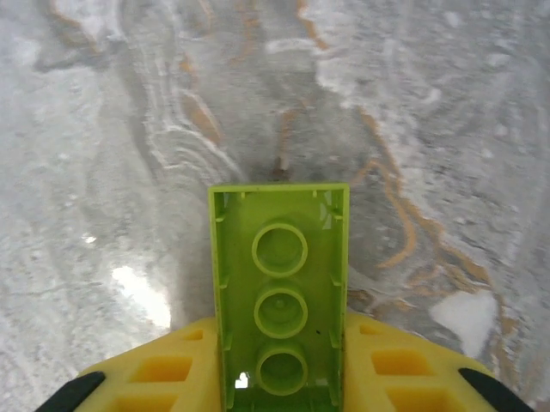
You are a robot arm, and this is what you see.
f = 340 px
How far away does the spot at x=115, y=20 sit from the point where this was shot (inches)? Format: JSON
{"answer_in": 3.2}
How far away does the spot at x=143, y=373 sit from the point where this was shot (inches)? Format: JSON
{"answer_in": 2.6}
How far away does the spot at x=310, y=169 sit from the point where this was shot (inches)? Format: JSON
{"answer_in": 3.5}
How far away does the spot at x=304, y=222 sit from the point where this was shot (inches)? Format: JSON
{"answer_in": 3.2}
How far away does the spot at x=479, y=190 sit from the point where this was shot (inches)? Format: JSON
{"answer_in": 3.6}
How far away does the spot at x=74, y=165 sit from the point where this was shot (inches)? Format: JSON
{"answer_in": 3.4}
